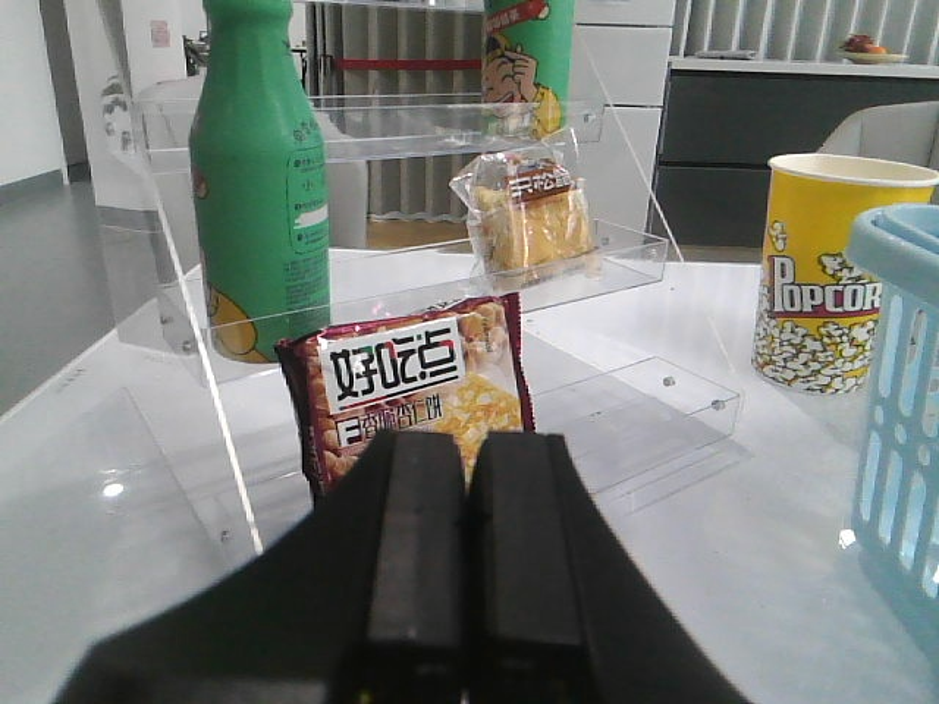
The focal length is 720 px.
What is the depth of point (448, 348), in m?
0.384
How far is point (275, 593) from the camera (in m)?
0.072
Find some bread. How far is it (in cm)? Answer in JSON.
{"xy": [536, 220], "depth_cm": 47.9}
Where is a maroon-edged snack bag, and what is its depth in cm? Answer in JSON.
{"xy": [413, 387], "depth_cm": 37.1}
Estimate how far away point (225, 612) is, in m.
0.068
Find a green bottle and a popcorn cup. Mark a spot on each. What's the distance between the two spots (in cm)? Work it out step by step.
Green bottle: pixel (261, 176), depth ≈ 34.4 cm
Popcorn cup: pixel (829, 270), depth ≈ 54.4 cm
Offset in the image plane ≈ 37.0 cm
Depth offset = 54.4 - 34.4 = 20.0 cm
Distance = √(offset in the image plane² + depth offset²) = √(37.0² + 20.0²) = 42.1 cm
